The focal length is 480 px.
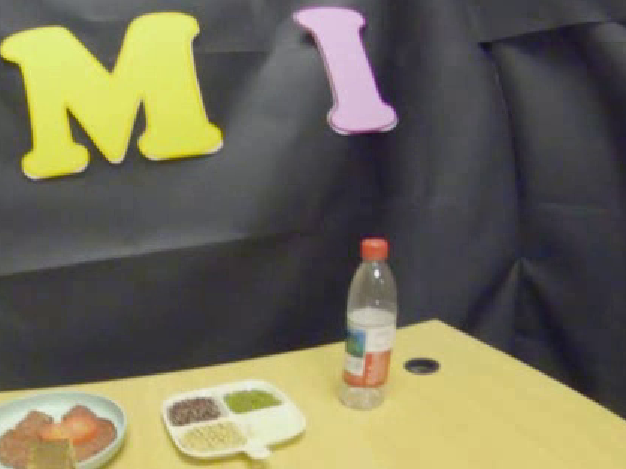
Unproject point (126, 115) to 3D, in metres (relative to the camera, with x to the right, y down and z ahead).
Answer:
(-0.314, -0.248, 0.792)

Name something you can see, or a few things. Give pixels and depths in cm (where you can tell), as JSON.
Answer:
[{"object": "clear bottle", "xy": [369, 324]}, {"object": "pale green plate", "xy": [48, 433]}, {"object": "white divided dish", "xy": [235, 421], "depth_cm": 54.6}]

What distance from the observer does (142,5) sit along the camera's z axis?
31.17 inches

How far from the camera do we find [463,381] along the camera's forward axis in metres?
0.67

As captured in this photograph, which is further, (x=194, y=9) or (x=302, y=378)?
(x=194, y=9)

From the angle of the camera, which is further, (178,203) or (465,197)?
(465,197)

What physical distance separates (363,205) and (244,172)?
0.896 feet

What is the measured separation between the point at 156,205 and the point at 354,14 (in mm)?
662

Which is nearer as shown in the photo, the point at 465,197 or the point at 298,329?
the point at 298,329

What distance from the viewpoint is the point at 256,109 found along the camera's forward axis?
89.9 cm

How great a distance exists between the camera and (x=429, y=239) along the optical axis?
3.571ft

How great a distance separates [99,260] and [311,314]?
439 mm

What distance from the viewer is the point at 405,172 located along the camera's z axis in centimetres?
105.3

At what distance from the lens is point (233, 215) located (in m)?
0.88

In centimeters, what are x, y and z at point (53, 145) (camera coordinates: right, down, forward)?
(-43.4, -18.8, 73.5)

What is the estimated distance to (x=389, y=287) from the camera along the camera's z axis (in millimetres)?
599

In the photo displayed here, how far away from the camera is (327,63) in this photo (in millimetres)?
948

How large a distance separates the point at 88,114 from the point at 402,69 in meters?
0.69
